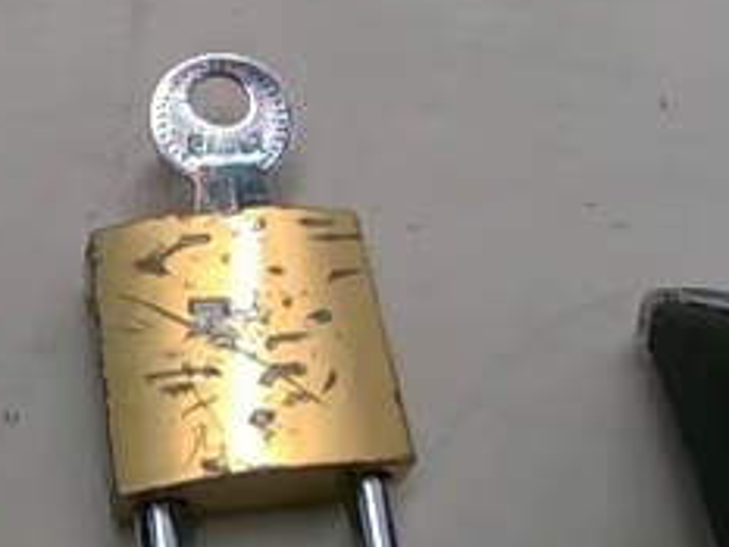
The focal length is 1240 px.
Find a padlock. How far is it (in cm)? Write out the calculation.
Pixel: (251, 392)
Opposite edges: (106, 416), (395, 382)
Size in the image = sqrt((395 - 106)**2 + (416 - 382)**2) = 291 px
Real size ~ 2.3 cm
Distance from the camera = focal length * real size / size in the image = 1240 * 2.3 / 291 = 9.8 cm
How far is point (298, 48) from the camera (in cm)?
12.2
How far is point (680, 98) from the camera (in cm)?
12.2
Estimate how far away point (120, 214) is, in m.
0.112
